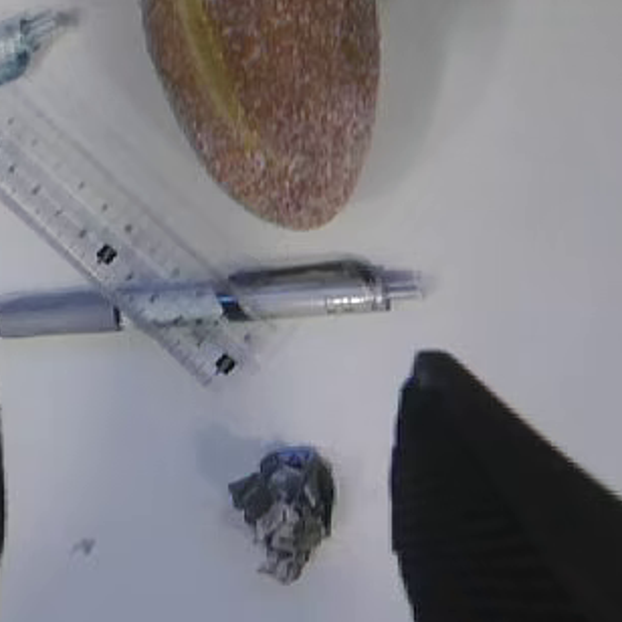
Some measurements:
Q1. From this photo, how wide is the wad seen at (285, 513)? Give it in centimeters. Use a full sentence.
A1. From the image, the width of the wad seen at (285, 513) is estimated at 2.9 centimetres.

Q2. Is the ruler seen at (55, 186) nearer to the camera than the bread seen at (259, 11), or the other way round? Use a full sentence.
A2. The nearer to the camera, of the bread seen at (259, 11) and the ruler seen at (55, 186), is the bread.

